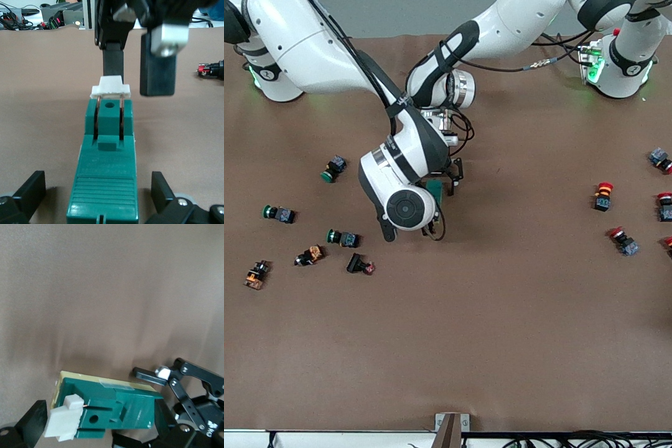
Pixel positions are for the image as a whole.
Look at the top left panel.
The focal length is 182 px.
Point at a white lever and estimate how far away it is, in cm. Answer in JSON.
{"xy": [110, 88], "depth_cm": 18.4}
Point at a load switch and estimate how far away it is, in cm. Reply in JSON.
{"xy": [104, 177], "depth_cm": 12.4}
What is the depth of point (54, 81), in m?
0.312
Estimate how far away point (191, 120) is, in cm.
22.1
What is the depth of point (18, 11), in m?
0.719
